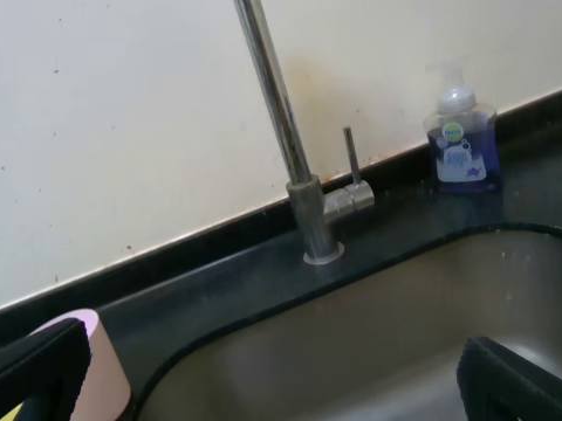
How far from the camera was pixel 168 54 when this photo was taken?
0.440 metres

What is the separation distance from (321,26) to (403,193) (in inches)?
9.72

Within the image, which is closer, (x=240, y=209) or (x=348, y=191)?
(x=348, y=191)

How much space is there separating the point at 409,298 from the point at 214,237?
0.252 metres

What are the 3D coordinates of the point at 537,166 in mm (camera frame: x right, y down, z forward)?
(328, -56, 493)

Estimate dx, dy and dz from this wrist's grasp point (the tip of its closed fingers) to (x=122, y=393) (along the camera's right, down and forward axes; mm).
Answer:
(-137, 125, 231)

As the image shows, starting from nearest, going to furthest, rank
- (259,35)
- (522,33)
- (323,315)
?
1. (259,35)
2. (323,315)
3. (522,33)

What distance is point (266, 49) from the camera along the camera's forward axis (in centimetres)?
36.3

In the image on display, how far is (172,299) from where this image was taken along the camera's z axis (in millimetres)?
475

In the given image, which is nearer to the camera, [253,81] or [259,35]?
[259,35]

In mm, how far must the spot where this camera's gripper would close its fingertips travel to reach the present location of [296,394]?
392

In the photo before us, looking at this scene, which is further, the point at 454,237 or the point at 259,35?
the point at 454,237

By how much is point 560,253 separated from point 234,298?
337 millimetres

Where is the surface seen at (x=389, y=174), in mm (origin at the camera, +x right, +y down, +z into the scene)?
(153, -51, 548)

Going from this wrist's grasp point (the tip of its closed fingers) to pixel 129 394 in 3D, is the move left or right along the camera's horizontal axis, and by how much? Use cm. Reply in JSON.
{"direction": "left", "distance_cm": 13.6}

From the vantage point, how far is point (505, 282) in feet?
1.429

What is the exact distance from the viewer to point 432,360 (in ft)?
1.558

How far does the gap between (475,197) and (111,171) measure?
448 mm

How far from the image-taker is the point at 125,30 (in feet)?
1.390

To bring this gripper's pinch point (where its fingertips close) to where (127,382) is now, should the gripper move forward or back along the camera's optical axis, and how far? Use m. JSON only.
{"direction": "forward", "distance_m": 0.251}

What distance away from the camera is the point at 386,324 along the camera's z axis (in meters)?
0.442

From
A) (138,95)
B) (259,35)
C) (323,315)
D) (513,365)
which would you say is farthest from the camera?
(138,95)

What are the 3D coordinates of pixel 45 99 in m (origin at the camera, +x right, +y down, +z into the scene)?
(-0.267, -0.125, 0.426)

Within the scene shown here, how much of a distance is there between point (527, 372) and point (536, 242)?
1.253 ft

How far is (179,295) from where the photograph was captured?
0.479m

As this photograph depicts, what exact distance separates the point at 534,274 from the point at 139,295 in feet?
1.531

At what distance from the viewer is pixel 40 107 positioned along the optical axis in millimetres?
427
